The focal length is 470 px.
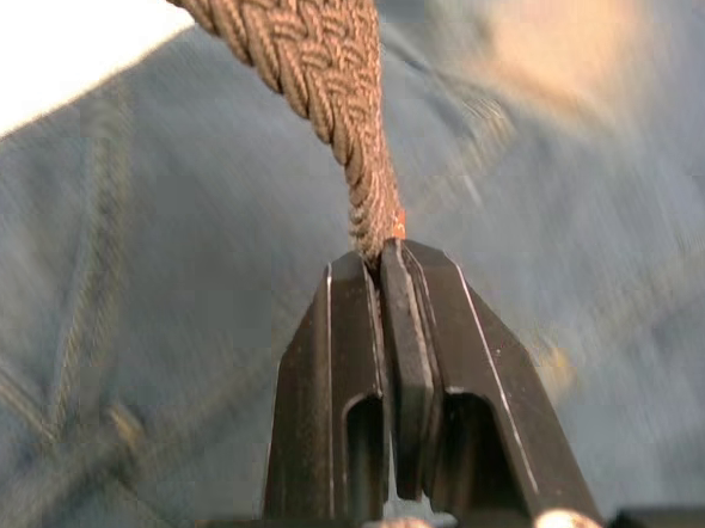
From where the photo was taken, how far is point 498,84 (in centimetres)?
22.5

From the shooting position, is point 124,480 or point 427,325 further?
point 124,480

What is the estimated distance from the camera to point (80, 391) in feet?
0.540

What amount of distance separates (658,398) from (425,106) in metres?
0.156

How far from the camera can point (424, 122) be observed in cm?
21.6

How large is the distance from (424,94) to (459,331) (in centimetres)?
18.1

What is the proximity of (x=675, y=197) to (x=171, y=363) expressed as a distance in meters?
0.222

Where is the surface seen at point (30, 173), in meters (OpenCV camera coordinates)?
(-0.133, -0.037, 0.191)

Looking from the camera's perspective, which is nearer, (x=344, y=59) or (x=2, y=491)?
(x=344, y=59)

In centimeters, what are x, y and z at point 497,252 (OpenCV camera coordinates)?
(6.1, -0.5, 19.7)

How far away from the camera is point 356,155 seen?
7.7 cm

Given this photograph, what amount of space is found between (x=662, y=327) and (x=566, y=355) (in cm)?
4.2

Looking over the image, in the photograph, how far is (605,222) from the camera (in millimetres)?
203

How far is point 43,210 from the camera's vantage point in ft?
0.614

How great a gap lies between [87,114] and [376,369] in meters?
0.200

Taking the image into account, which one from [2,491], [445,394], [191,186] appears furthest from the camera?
[191,186]

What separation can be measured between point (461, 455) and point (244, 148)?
0.565 ft

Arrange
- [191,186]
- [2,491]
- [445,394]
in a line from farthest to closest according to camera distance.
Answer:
[191,186] → [2,491] → [445,394]

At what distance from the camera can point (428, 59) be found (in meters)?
0.230

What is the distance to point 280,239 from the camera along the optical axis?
0.192 m

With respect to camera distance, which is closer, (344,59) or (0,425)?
(344,59)

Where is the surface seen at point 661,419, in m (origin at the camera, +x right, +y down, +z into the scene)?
(0.116, 0.059, 0.175)

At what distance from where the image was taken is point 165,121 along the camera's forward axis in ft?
0.677
